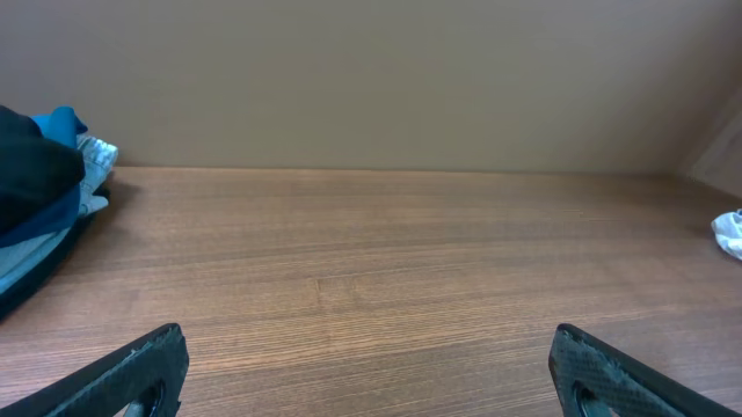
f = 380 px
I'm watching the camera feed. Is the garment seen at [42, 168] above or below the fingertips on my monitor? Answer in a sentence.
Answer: In the camera image, the garment seen at [42, 168] is above the fingertips.
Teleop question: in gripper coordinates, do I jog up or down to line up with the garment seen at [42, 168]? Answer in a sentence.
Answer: Shift down.
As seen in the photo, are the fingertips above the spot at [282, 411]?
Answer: Yes.
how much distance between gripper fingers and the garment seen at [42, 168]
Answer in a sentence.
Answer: Distance is 371 mm.
